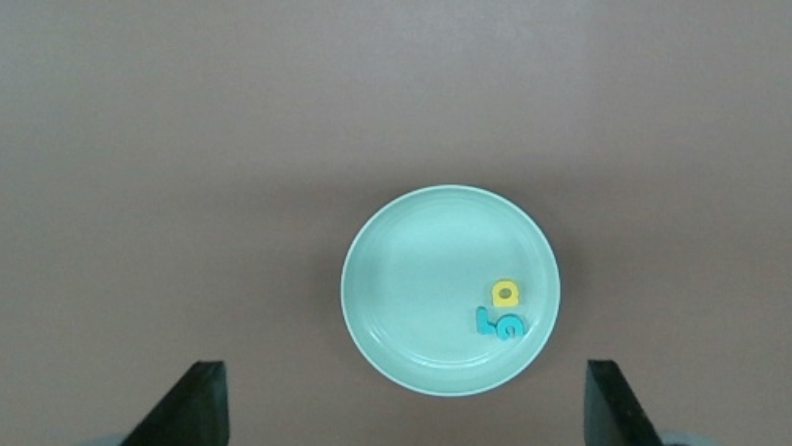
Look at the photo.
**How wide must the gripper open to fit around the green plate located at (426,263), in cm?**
19.7 cm

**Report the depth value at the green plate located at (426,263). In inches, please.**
22.3 in

